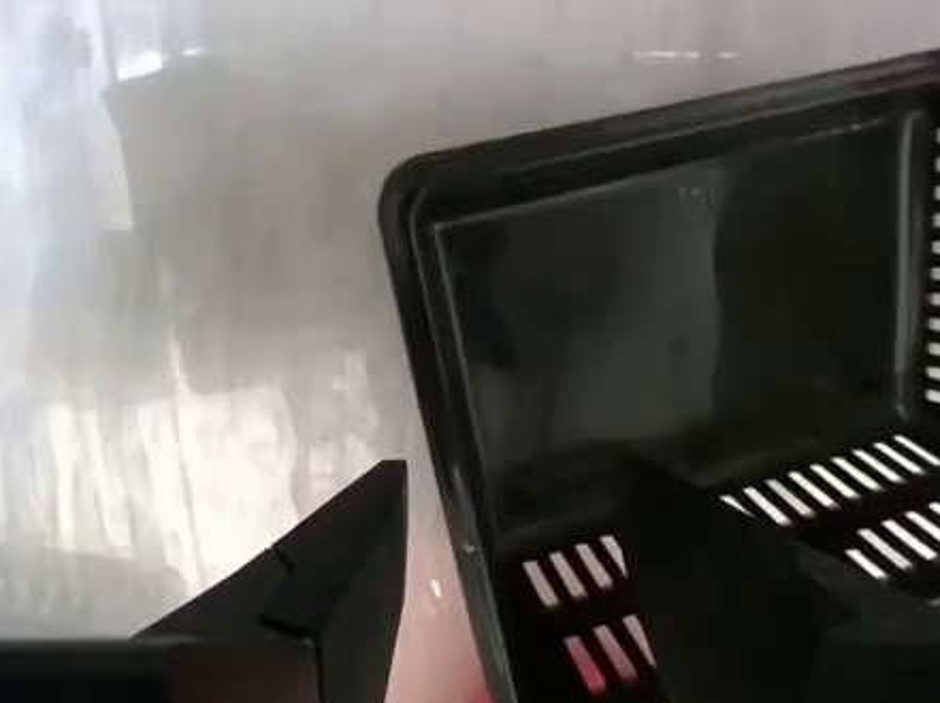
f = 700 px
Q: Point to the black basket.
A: (x=747, y=363)
